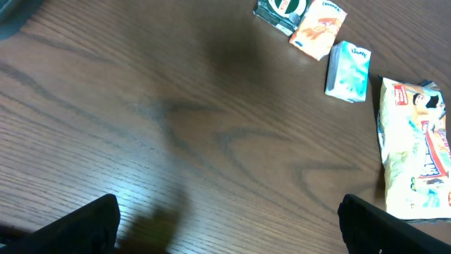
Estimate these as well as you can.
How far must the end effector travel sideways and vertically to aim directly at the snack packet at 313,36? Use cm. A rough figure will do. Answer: 12 centimetres to the right, 5 centimetres up
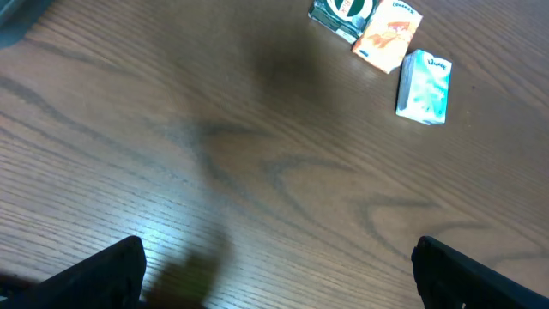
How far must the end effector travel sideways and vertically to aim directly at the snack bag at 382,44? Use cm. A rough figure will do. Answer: 12 centimetres to the right, 5 centimetres up
